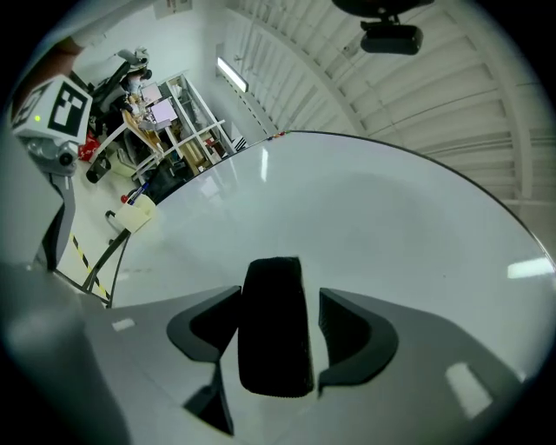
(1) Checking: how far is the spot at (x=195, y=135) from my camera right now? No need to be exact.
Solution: Looks like 73 in.
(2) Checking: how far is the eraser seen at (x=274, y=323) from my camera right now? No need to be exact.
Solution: Looks like 4 in.
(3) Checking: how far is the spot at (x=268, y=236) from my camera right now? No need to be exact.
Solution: Looks like 7 in.
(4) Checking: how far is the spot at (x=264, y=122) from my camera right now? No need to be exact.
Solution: Looks like 100 in.
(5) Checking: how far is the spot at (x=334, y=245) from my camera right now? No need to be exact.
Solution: Looks like 6 in.
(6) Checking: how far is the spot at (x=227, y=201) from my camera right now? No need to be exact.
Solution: Looks like 11 in.
